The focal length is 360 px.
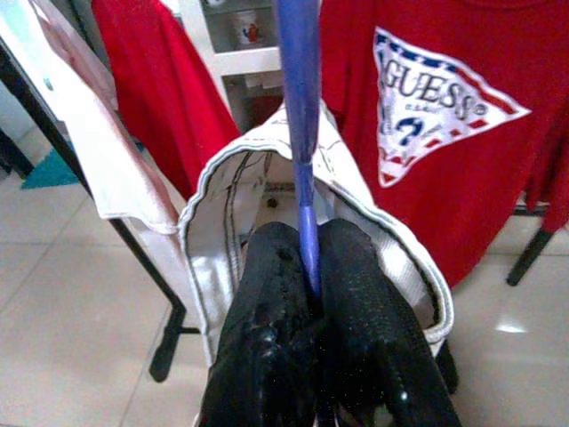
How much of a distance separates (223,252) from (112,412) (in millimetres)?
942

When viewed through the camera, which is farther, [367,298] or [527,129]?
[527,129]

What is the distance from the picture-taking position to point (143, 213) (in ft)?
1.458

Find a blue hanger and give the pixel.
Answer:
(297, 108)

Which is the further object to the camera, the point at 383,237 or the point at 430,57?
the point at 430,57

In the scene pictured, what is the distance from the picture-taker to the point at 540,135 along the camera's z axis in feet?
1.488

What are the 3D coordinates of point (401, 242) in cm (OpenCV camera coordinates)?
(3.0, 0.9, 9.3)

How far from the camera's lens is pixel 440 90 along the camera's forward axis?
452mm

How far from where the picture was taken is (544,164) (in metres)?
0.483

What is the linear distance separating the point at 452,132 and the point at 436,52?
0.118 meters

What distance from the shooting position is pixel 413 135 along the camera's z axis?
0.505m

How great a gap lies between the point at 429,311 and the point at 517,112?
0.459 meters

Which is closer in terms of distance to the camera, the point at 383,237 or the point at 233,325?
the point at 233,325

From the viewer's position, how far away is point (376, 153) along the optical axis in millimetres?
543

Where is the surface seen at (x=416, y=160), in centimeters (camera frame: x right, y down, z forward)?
(19.5, -7.1, 53.2)

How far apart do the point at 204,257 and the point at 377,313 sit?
96 millimetres

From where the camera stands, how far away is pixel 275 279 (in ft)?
0.219

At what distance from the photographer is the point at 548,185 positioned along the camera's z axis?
1.619 feet
